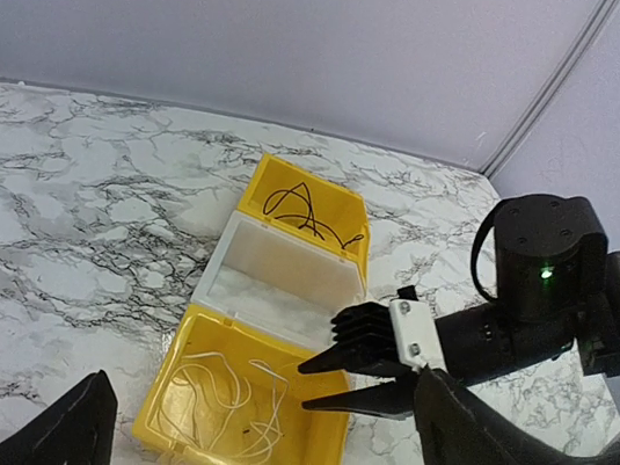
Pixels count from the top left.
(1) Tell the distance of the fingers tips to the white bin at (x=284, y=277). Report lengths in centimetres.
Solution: About 33.9 cm
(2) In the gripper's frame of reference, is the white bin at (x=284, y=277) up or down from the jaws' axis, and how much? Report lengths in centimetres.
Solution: Down by 17.6 cm
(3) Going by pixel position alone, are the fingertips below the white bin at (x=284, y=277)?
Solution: Yes
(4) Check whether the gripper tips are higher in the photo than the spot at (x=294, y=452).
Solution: Yes
